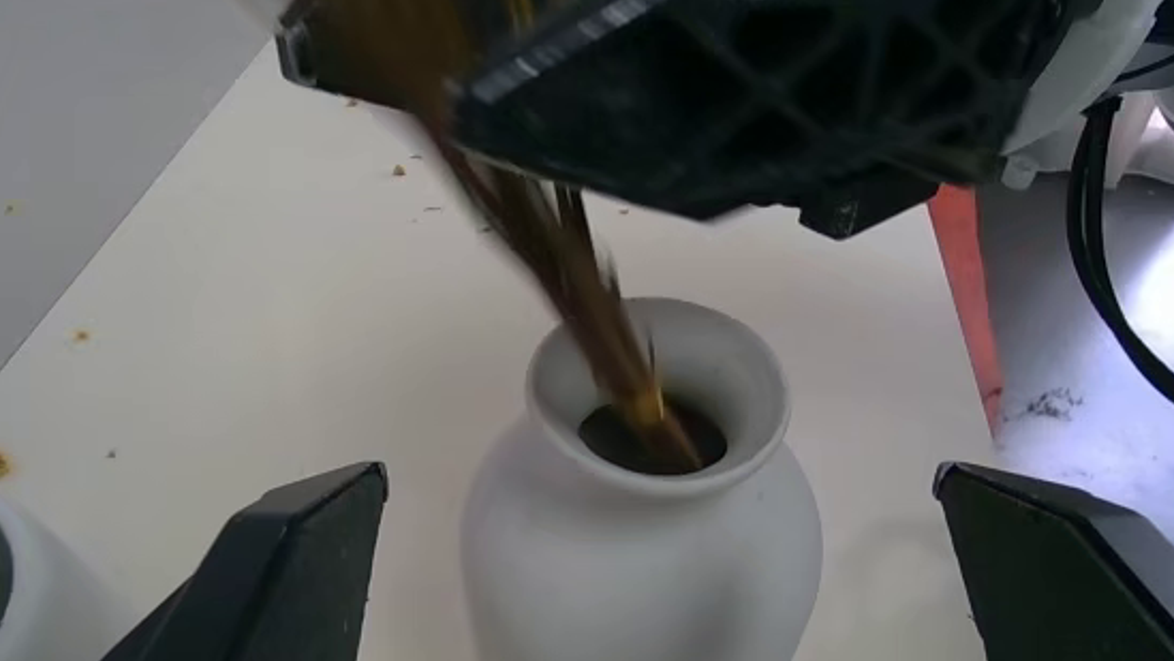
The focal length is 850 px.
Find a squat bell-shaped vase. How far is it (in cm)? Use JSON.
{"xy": [640, 580], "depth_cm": 15.7}
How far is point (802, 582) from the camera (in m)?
0.171
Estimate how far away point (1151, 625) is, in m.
0.067
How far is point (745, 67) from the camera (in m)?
0.068
